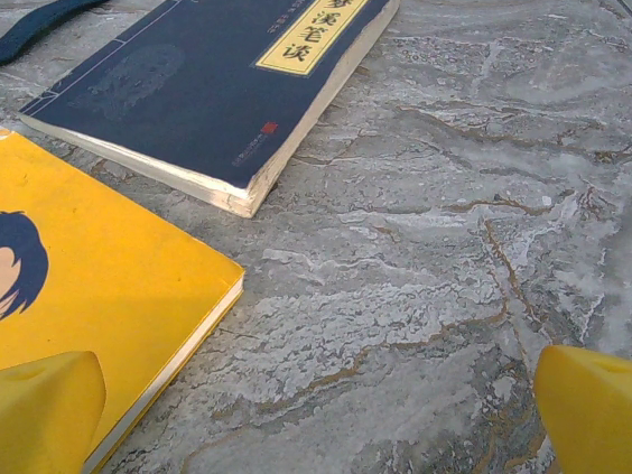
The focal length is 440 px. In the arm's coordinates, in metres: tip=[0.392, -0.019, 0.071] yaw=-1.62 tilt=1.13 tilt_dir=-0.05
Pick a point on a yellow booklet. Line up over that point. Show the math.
Yellow booklet: at (68, 267)
Where the gripper would land: (319, 429)
Gap right in the picture ≈ -0.086 m
Gap up in the picture ≈ 0.048 m
Picture right, in the arm's axes = (cos(yaw), sin(yaw)) = (cos(-1.62), sin(-1.62)) = (-0.049, -0.999)
Picture up, in the arm's axes = (-sin(yaw), cos(yaw)) = (0.999, -0.049)
Move = gap right × picture right + gap up × picture up = -0.086 × (-0.049, -0.999) + 0.048 × (0.999, -0.049) = (0.052, 0.084) m
Goal = tip + move = (0.392, -0.019) + (0.052, 0.084) = (0.444, 0.065) m
Distance to move = √(0.052² + 0.084²) = 0.099 m
Already lined up (within 0.02 m)? 0.099 ≥ 0.02, so no
